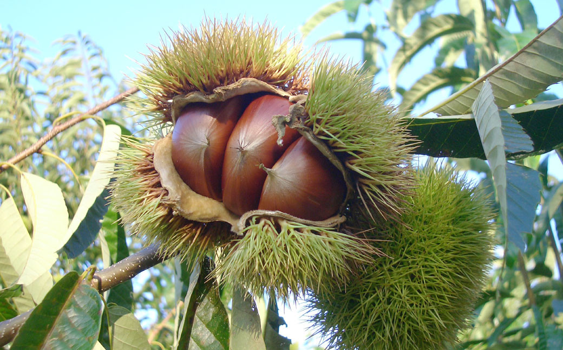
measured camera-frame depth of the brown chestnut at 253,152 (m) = 0.167
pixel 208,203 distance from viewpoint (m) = 0.176
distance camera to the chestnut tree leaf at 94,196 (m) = 0.199
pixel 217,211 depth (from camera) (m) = 0.174
